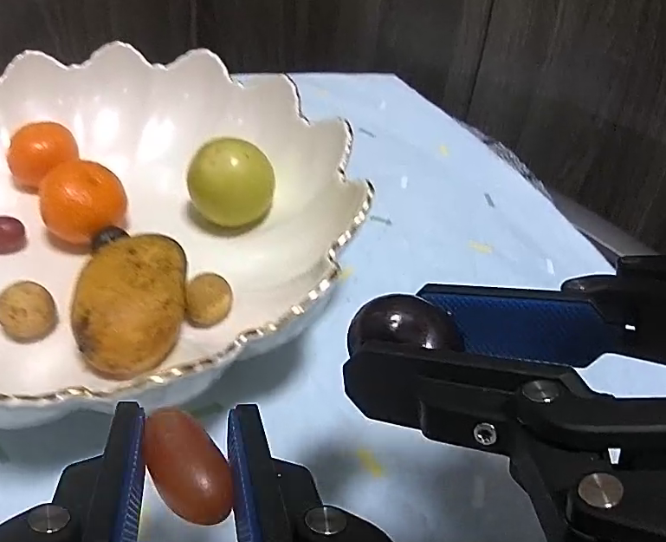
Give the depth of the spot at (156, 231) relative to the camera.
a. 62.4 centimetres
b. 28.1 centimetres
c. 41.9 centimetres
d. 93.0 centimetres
b
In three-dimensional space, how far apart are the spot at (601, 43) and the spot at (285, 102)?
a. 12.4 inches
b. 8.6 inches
a
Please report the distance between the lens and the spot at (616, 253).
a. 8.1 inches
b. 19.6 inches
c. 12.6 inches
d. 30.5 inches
b
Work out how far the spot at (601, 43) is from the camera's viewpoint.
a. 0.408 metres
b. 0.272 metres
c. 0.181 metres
a
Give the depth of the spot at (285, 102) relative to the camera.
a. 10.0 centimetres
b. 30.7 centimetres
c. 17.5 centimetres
b
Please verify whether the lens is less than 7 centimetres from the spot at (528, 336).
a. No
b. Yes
a
